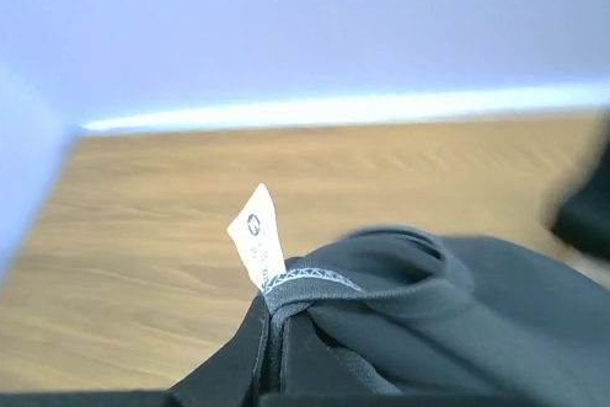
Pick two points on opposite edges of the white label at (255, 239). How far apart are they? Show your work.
Actual size: about 1.4 cm
Edges: (237, 248), (277, 229)
Size in the image = sqrt((277 - 237)^2 + (248 - 229)^2) = 44 px
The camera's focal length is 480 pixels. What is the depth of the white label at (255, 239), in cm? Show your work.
Depth = focal length * actual size / size in the image = 480 * 1.4 / 44 = 15.3 cm
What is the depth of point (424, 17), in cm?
50.7
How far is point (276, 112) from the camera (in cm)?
71.4
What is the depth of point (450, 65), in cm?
55.4
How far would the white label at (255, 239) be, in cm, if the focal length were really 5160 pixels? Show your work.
Depth = focal length * actual size / size in the image = 5160 * 1.4 / 44 = 164.2 cm
